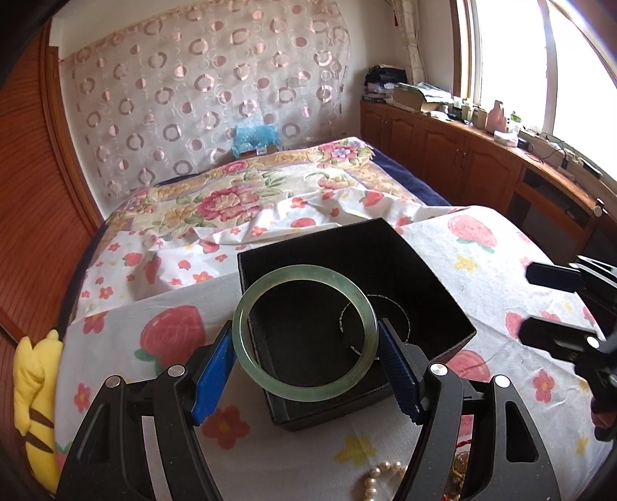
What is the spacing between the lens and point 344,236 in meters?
0.195

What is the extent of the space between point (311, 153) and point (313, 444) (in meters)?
1.274

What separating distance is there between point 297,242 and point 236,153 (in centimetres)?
176.0

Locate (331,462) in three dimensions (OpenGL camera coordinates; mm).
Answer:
(15, -132, -114)

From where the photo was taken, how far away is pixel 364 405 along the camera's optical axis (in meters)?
0.130

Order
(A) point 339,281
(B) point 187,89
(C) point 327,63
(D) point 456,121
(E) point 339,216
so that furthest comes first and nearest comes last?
(C) point 327,63, (B) point 187,89, (D) point 456,121, (E) point 339,216, (A) point 339,281

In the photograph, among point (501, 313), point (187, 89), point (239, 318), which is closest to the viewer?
point (239, 318)

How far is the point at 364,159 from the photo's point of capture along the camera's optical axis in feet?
3.640

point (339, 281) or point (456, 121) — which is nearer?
point (339, 281)

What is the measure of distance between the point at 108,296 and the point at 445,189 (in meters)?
1.773

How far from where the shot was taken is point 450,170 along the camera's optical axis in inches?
47.65

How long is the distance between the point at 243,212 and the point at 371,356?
2.704ft

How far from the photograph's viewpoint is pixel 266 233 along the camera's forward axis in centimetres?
71.2

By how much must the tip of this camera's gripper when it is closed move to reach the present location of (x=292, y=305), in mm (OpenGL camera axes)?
(-13, -2, -72)

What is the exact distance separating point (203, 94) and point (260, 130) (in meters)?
0.569

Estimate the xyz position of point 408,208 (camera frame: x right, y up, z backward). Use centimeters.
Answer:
(28.0, 14.9, -60.6)

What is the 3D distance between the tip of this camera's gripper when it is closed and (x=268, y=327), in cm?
6.8

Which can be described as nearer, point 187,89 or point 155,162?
point 187,89

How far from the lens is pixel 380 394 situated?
0.381ft

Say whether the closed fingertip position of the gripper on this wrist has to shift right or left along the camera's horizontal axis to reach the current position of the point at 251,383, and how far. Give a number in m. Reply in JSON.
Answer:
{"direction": "left", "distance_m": 0.043}

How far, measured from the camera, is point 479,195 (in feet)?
3.497

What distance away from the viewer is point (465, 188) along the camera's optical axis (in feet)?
3.771

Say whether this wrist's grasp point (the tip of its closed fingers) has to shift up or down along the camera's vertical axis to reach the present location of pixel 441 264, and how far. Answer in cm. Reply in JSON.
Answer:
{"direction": "up", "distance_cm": 3.2}

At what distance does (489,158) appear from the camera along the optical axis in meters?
0.903

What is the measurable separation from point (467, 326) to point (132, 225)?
110.8 centimetres

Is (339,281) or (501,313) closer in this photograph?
(339,281)

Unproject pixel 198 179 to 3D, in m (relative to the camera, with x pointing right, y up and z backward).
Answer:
(-0.579, 0.437, -1.100)
